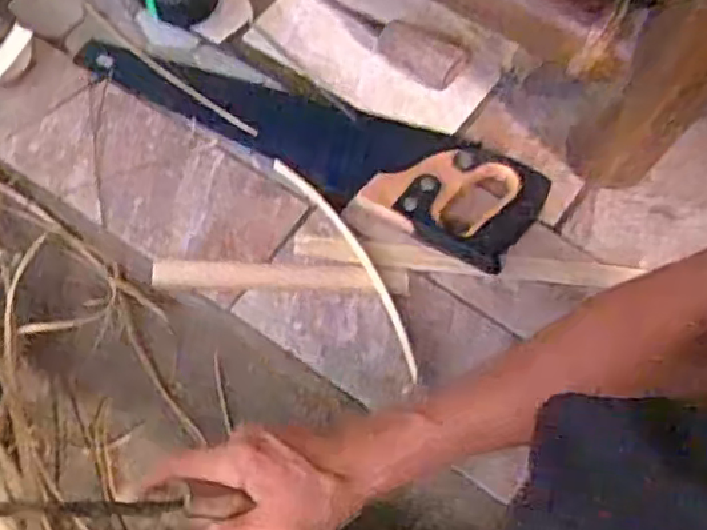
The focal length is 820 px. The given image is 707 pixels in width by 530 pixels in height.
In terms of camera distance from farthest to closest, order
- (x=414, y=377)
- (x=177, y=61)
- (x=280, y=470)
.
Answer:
(x=177, y=61)
(x=414, y=377)
(x=280, y=470)

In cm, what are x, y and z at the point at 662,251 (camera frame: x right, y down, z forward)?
(27.1, -1.2, 78.3)

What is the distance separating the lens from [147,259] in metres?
0.715

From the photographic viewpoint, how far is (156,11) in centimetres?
79.9

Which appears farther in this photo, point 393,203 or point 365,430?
point 393,203

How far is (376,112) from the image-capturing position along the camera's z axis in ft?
2.677

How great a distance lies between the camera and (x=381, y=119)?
0.811 m

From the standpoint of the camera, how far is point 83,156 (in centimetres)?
74.3

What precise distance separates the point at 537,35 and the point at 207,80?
302 millimetres

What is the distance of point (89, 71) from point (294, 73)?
20.2cm

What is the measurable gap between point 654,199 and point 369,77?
11.25 inches

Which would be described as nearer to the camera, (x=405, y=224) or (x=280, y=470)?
(x=280, y=470)

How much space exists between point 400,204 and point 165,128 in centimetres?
23.2

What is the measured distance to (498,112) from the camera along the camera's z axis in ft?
2.654

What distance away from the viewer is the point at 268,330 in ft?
2.292

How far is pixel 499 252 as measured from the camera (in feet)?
2.448

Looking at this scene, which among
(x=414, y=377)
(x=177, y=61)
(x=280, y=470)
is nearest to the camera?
(x=280, y=470)

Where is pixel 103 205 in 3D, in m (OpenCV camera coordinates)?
(-0.229, -0.055, 0.727)

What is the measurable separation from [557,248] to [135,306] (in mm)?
381

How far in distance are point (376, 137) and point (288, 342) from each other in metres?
0.222

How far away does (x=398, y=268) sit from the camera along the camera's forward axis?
73.2cm

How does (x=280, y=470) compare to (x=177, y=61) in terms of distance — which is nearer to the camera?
(x=280, y=470)

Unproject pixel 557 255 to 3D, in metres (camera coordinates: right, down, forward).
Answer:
(0.176, -0.009, 0.760)
